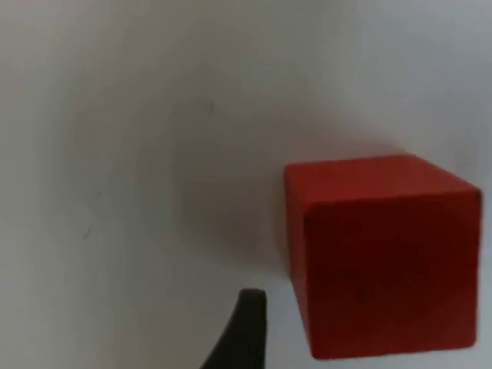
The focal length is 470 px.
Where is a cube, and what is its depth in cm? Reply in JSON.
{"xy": [384, 254], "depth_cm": 13.2}
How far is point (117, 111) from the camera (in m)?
0.172
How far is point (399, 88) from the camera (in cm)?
17.1
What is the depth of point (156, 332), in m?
0.194
